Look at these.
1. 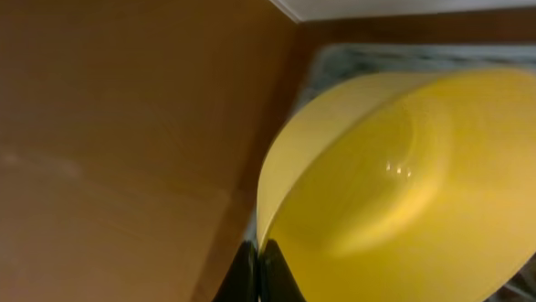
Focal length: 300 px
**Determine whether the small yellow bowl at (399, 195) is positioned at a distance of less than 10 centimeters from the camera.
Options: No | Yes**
No

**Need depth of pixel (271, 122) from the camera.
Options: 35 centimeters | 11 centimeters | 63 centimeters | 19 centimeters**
63 centimeters

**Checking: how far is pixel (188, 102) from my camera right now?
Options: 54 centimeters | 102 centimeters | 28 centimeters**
54 centimeters

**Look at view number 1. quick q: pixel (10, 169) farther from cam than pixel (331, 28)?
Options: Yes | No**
No

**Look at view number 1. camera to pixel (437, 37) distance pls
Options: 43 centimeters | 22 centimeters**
43 centimeters

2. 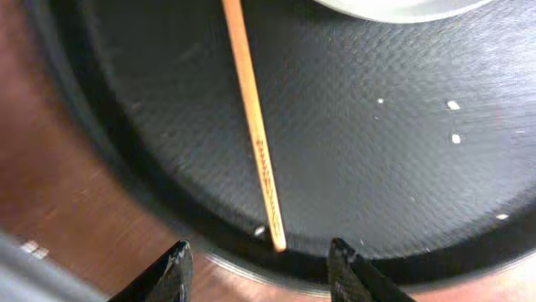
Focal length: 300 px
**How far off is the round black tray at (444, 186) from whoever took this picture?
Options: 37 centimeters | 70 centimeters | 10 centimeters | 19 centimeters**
19 centimeters

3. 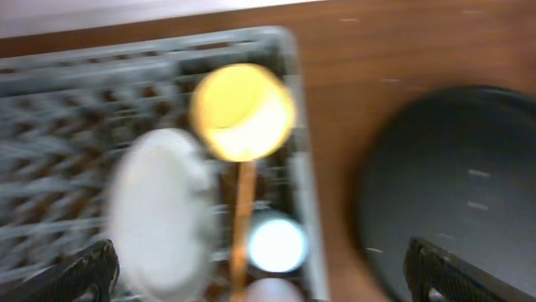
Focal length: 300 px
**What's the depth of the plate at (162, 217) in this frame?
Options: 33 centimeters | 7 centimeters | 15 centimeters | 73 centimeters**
33 centimeters

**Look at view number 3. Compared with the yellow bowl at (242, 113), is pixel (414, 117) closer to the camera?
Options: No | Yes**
No

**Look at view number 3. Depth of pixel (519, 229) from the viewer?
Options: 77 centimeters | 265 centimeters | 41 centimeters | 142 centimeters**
41 centimeters

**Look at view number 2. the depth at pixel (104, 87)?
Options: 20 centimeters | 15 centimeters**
15 centimeters

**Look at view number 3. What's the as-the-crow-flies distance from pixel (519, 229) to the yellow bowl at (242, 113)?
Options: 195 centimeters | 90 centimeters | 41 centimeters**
41 centimeters

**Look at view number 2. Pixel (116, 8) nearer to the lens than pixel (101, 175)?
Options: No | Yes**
Yes

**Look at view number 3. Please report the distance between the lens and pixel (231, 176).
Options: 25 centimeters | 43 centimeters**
43 centimeters

